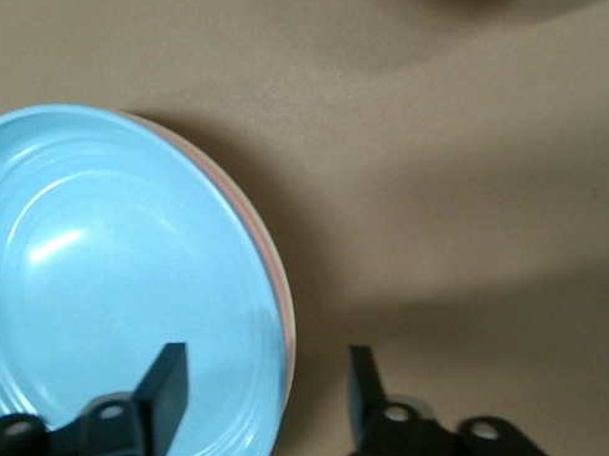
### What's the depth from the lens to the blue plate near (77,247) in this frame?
approximately 24.0 centimeters

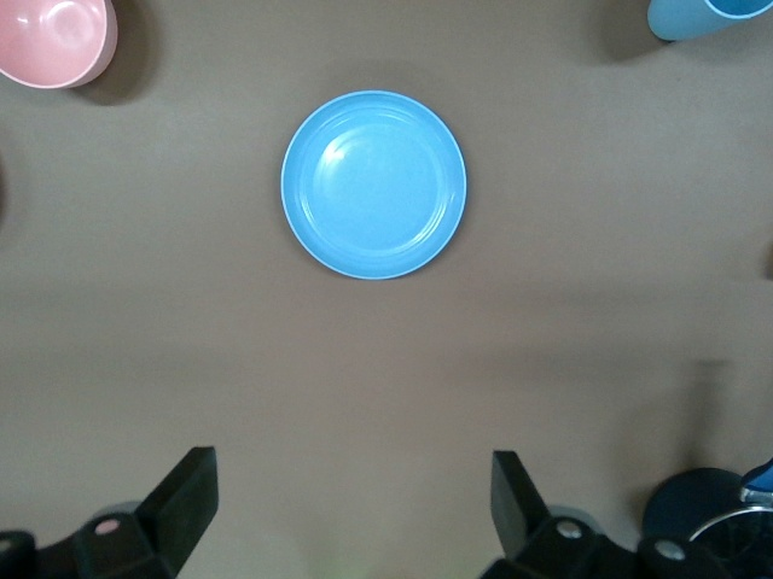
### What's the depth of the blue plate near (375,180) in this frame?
approximately 51.3 centimeters

